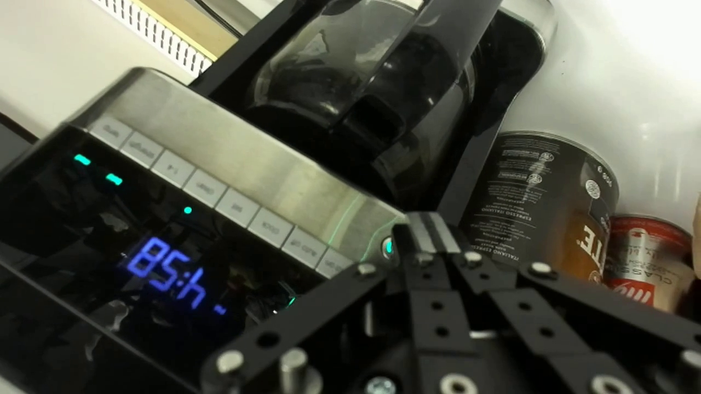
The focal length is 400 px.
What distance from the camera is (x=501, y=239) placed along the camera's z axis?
32.4cm

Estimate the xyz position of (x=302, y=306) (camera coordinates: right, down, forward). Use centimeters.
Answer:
(-1.3, 2.7, 10.3)

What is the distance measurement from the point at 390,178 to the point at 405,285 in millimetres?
117

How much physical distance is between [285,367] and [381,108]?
4.98 inches

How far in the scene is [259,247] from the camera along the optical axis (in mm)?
164

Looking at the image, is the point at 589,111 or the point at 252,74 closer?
the point at 252,74

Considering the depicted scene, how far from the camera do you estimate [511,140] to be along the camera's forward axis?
0.39 metres

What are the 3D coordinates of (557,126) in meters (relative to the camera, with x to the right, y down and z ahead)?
(0.188, -0.067, 0.369)

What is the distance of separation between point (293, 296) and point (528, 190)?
260mm

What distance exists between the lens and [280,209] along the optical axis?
0.564 feet

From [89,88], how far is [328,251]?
21.26 inches

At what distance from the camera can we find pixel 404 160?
23.7 cm

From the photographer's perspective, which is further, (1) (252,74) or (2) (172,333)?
(1) (252,74)

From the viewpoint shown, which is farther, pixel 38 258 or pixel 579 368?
pixel 38 258

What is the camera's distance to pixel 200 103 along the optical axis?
192 mm

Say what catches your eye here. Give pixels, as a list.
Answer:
- round button (389, 248)

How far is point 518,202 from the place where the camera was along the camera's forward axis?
34.0 cm

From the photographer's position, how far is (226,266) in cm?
16.1
